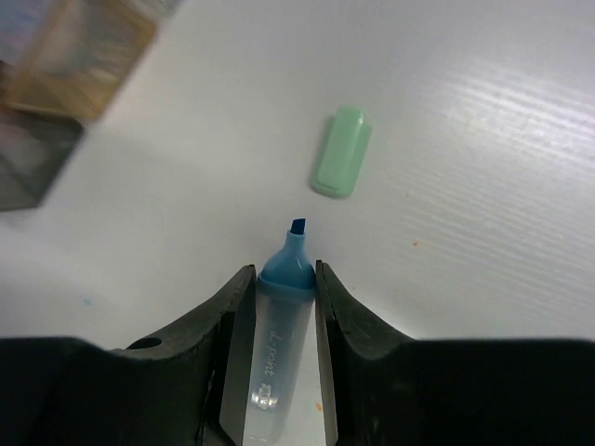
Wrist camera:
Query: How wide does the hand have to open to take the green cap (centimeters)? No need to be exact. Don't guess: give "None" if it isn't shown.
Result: 2 centimeters
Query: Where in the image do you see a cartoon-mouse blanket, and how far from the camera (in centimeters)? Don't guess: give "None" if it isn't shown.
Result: None
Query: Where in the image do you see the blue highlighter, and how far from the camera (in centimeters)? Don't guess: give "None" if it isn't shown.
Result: 281,321, 14 centimeters
